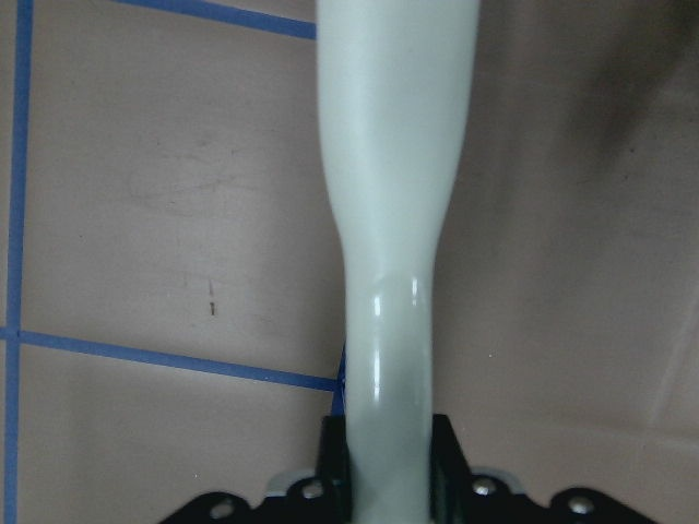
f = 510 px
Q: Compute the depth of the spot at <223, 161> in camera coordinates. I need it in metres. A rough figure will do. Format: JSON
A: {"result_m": 0.34}
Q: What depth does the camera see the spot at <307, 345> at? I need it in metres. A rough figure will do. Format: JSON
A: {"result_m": 0.37}
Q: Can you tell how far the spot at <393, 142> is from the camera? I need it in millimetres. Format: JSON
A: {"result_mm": 123}
